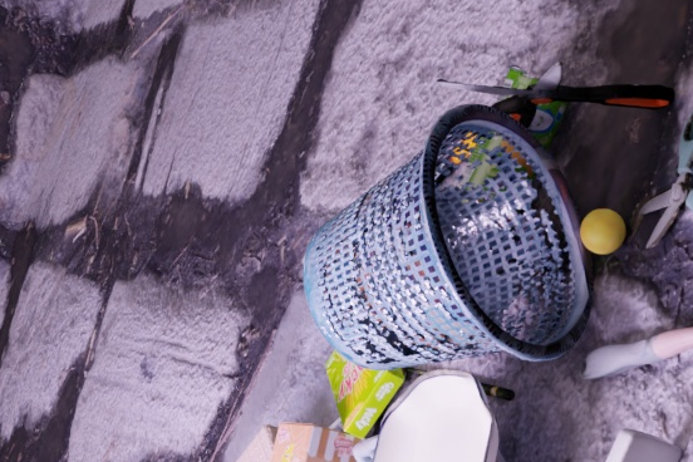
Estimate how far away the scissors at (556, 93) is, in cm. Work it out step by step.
Edge pixels: (437, 80), (674, 101)
True span across the view ≈ 20.5 cm
Span in pixels = √((674 - 437)² + (101 - 80)²) = 238 px
Focal length ≈ 1150 px
Depth = focal length · true span / span in pixels = 1150 · 20.5 / 238 = 99.1 cm
